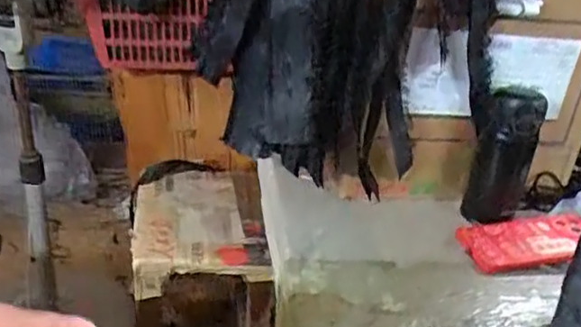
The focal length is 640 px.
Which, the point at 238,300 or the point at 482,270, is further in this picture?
the point at 238,300

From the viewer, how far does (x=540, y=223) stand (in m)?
0.73

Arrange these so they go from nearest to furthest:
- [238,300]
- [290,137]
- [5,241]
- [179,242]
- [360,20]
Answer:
[360,20] → [290,137] → [179,242] → [238,300] → [5,241]

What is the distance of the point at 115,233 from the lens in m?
1.73

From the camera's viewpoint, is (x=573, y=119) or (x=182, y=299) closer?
(x=573, y=119)

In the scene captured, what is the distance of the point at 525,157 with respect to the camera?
0.70m

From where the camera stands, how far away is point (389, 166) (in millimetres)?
750

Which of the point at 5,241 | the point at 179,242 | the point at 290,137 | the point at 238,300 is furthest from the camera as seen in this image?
the point at 5,241

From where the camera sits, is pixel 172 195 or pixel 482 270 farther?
pixel 172 195

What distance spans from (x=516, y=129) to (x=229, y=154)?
0.79m

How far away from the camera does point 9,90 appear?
1.73 meters

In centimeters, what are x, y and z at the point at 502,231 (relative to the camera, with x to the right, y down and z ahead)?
(24.1, 7.8, 72.7)

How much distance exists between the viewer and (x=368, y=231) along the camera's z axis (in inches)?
28.35

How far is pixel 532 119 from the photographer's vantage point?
2.247 feet

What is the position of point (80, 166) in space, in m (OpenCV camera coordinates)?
(-0.585, 0.008, 1.799)

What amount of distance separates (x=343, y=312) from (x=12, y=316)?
310 millimetres

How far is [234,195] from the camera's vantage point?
1.23 metres

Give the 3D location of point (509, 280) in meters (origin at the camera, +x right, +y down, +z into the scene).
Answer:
(0.228, 0.122, 0.663)

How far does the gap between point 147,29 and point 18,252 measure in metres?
0.87

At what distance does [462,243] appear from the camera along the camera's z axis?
2.323 feet

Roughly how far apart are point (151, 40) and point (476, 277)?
69.0cm

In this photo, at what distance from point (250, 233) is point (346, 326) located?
58.0 cm

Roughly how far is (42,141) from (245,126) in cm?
119.0
